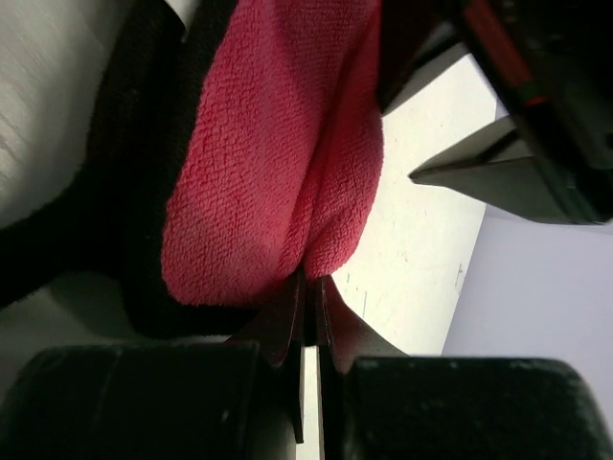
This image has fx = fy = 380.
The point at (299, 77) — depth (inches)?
4.8
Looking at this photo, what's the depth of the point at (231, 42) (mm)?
93
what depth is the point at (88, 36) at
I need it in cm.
7.7
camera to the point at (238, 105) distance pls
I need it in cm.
9.9
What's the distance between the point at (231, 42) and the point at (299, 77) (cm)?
3.4
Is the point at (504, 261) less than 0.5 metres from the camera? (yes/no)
No.
